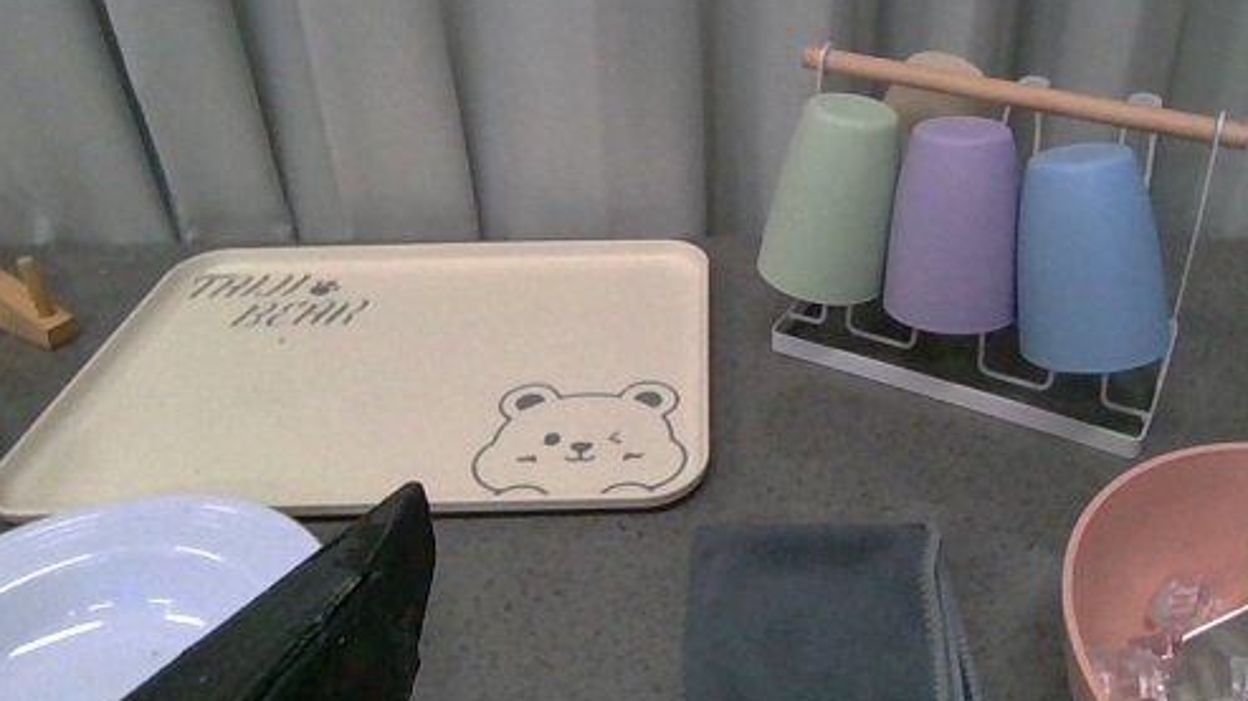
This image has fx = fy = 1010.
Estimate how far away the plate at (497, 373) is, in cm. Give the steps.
Real size: about 38.7 cm
Opposite edges: (70, 385), (705, 374)
Apparent size = sqrt((705 - 70)^2 + (385 - 374)^2) = 635 px
Depth = focal length * real size / apparent size = 1010 * 38.7 / 635 = 61.6 cm
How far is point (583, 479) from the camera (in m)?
0.541
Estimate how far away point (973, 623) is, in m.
0.457
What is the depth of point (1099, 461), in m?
0.557
